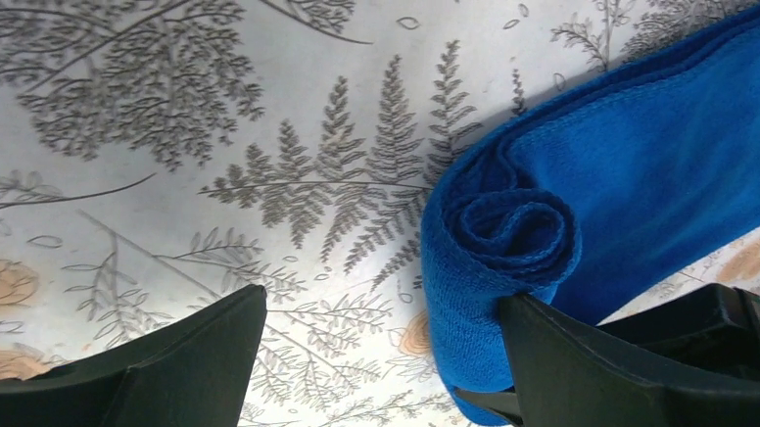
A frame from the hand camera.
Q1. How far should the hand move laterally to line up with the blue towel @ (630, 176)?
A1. right by 0.11 m

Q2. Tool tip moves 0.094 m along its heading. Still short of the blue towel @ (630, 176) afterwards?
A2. no

